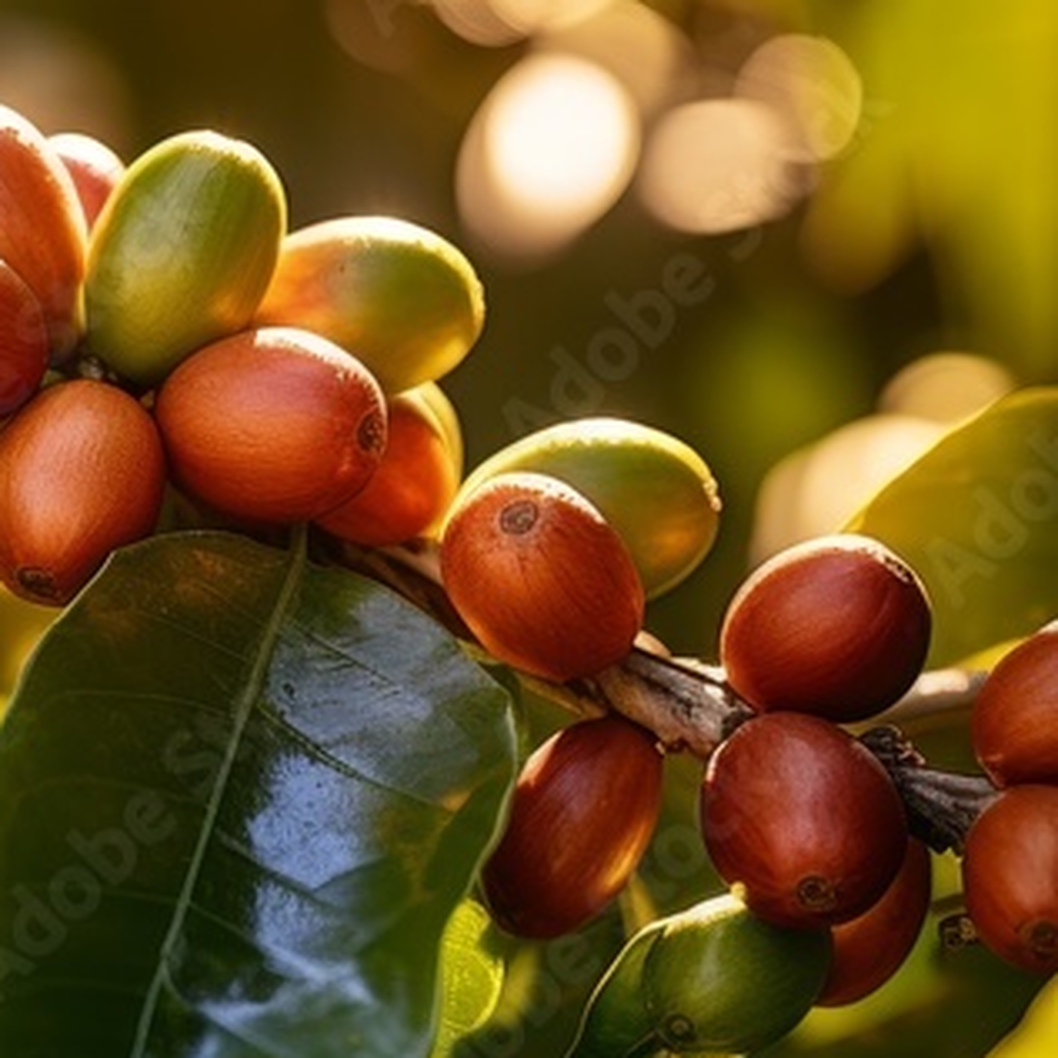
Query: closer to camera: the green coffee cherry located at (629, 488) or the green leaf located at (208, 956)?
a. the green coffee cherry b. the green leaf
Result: b
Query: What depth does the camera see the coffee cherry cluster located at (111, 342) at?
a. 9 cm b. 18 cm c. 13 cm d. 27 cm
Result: d
